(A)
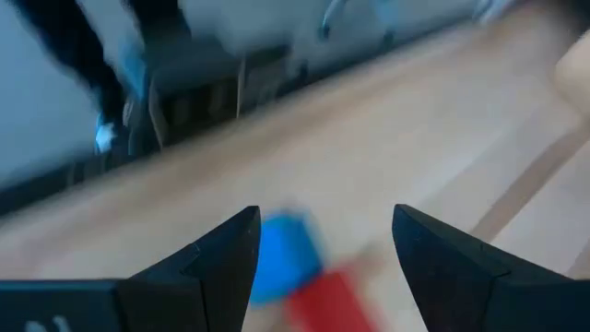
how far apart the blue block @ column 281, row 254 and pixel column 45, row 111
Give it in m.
0.149
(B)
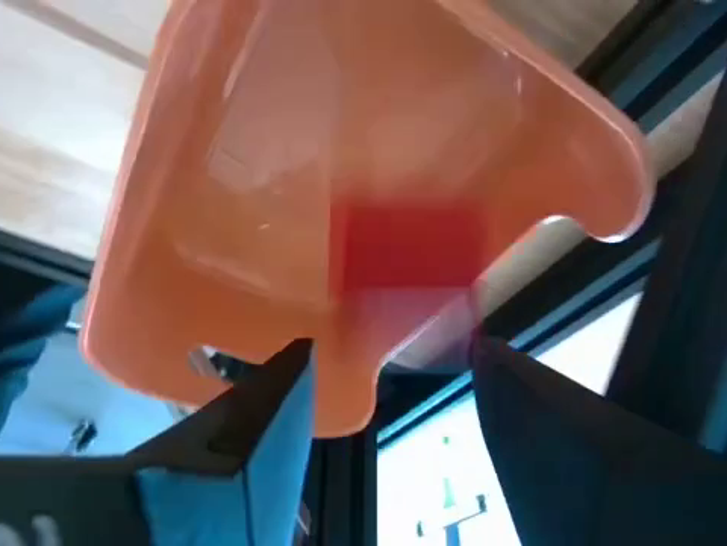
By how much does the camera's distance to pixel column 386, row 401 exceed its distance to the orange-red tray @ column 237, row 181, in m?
0.080
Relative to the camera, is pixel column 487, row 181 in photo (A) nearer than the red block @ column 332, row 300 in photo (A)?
No
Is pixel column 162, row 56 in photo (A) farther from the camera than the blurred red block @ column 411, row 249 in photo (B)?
No
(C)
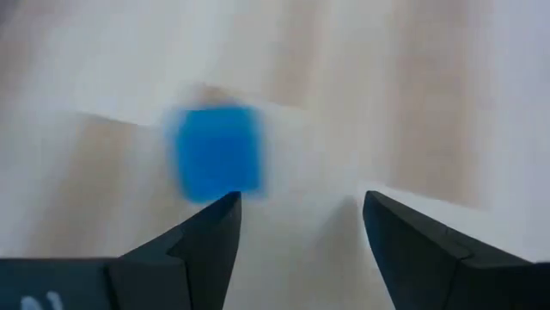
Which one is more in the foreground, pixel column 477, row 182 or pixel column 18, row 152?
pixel column 18, row 152
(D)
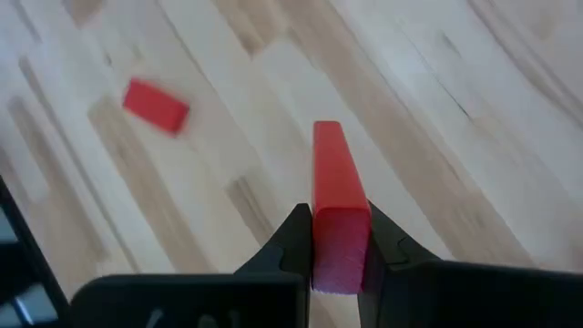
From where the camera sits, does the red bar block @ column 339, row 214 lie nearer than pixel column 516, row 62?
Yes
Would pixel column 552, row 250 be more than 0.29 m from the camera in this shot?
No
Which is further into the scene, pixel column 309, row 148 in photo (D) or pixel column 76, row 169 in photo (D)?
pixel column 76, row 169 in photo (D)
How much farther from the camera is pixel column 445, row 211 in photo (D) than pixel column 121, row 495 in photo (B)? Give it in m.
0.187
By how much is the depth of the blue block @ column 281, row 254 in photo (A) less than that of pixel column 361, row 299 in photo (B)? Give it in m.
0.050
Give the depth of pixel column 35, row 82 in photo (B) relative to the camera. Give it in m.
0.149
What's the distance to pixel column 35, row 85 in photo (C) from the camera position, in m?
0.111
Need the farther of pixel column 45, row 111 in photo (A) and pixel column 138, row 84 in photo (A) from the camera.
pixel column 45, row 111 in photo (A)
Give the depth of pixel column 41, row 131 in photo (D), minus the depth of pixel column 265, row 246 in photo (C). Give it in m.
0.217
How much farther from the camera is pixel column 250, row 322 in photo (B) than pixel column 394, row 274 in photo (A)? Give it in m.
0.028
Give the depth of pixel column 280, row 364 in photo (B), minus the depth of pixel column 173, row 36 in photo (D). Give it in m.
-0.190
